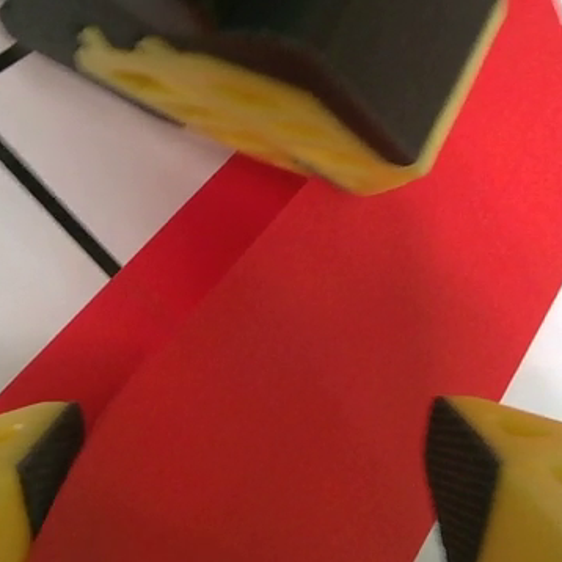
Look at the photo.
1. Estimate how far the red paper sheet seen at x=325, y=495 sits to the left or right of the gripper tips.
Right by 0.016 metres.
2. Which way, up or down in its own camera frame, should the end effector shift to point directly at the red paper sheet seen at x=325, y=495?
Down.
3. Guess how far the red paper sheet seen at x=325, y=495 is from the lens.
Roughly 0.132 metres.
